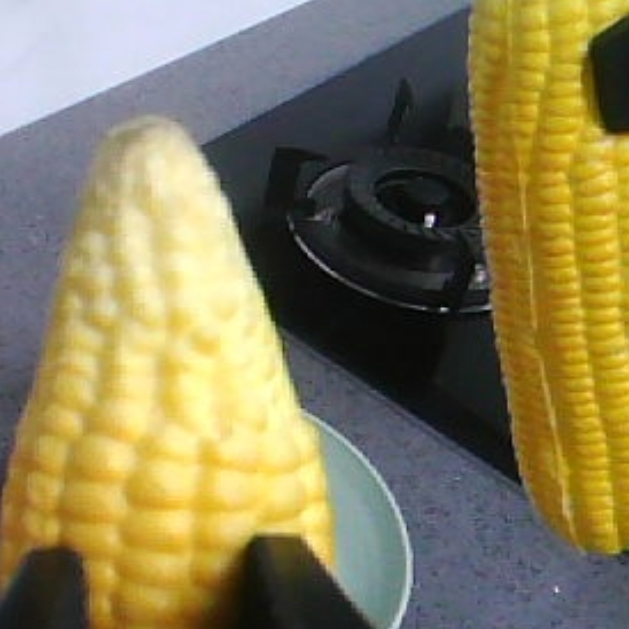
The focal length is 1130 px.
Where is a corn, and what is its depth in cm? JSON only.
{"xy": [166, 444], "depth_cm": 11.2}
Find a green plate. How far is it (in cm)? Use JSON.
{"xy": [375, 554], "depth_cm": 55.6}
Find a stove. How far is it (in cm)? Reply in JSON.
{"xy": [350, 184], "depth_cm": 75.0}
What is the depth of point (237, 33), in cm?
99.7
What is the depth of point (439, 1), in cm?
107.1
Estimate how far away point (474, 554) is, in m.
0.57
